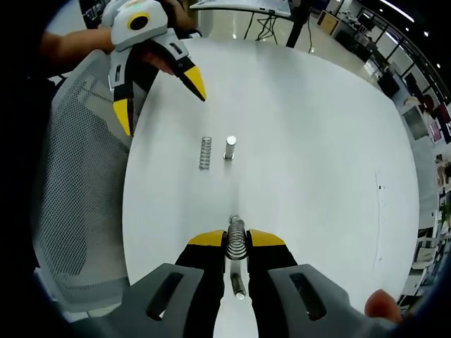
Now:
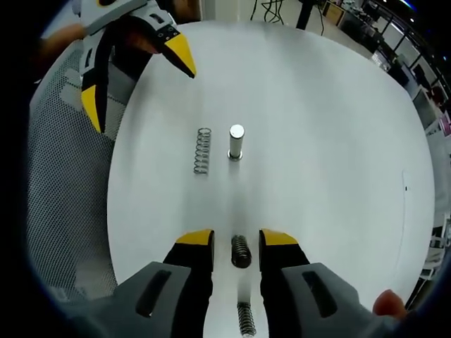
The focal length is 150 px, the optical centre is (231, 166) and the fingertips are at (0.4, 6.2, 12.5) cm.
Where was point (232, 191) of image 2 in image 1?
[227, 184]
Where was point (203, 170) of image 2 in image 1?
[206, 166]
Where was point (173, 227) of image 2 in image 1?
[180, 221]
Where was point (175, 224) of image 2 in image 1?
[182, 218]
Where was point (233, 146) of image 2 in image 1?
[228, 150]
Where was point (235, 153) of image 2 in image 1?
[229, 155]
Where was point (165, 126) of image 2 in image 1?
[176, 134]
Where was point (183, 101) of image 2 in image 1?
[189, 114]
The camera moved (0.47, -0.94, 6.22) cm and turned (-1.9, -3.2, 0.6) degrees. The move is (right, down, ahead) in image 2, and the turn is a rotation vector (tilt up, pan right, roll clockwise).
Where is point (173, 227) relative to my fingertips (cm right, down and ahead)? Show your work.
Same point in image 1: (180, 221)
Lens distortion: too large to triangulate
Depth by eye ≈ 14.8 cm
Right of the camera ≈ -6.5 cm
Down from the camera ≈ 6.9 cm
From the fingertips = (right, down, depth) - fingertips = (-6.5, 6.9, 14.8) - (0.4, 6.2, 12.5) = (-6.9, 0.7, 2.3) cm
Between the fingers? no
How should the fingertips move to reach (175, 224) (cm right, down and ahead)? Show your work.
Same point in image 1: (182, 218)
Lens distortion: too large to triangulate
Depth by eye ≈ 14.9 cm
Right of the camera ≈ -6.2 cm
Down from the camera ≈ 6.5 cm
From the fingertips = (right, down, depth) - fingertips = (-6.2, 6.5, 14.9) - (0.4, 6.2, 12.5) = (-6.6, 0.3, 2.4) cm
Between the fingers? no
